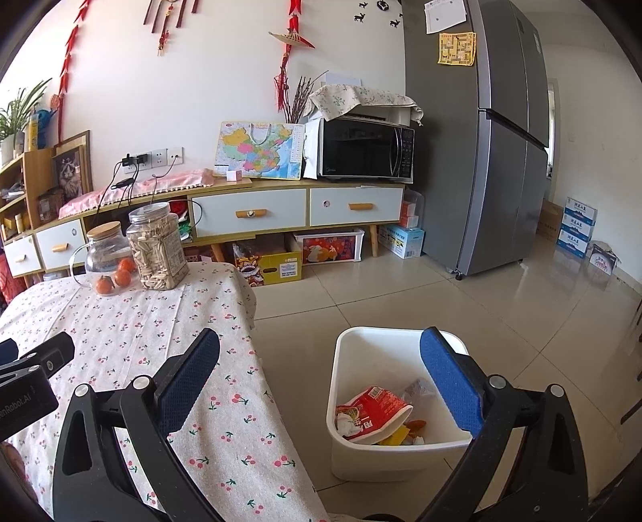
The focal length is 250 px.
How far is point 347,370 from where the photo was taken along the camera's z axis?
1.365 feet

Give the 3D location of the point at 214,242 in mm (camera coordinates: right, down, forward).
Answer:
(-435, -81, 943)

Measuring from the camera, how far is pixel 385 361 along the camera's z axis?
422mm

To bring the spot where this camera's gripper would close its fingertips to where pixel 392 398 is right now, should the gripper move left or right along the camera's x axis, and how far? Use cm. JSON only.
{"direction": "right", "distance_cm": 12.4}

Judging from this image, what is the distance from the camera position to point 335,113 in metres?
0.815

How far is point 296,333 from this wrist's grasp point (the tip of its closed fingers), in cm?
66.2

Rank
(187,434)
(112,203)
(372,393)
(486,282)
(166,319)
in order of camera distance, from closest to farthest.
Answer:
(187,434) < (166,319) < (372,393) < (112,203) < (486,282)

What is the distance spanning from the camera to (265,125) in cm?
102.0

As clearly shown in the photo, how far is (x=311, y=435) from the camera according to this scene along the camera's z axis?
17.80 inches

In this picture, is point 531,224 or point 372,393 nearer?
point 372,393

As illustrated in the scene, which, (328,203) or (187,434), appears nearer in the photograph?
(187,434)

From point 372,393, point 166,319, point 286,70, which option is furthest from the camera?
point 286,70

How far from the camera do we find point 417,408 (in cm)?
39.7

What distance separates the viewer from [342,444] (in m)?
0.221

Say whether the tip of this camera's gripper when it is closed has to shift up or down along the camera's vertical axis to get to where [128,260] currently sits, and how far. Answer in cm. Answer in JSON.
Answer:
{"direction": "up", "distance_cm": 3.9}

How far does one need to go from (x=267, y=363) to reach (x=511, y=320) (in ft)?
3.086

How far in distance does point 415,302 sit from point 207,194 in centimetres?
91.2

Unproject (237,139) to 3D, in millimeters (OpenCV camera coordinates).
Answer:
(-394, -575, 1010)

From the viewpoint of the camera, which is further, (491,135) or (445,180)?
(445,180)

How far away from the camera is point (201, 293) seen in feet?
1.286

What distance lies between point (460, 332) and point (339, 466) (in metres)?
0.651

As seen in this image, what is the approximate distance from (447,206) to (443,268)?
12.65 inches

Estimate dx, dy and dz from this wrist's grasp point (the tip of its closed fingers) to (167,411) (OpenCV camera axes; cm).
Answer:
(-5.0, 1.1, -7.3)

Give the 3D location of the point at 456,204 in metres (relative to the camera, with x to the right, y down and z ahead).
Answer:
(0.629, -0.268, 1.011)

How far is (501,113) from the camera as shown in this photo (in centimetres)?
71.7

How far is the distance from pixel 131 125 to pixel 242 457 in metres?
1.359

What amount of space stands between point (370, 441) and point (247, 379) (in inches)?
10.17
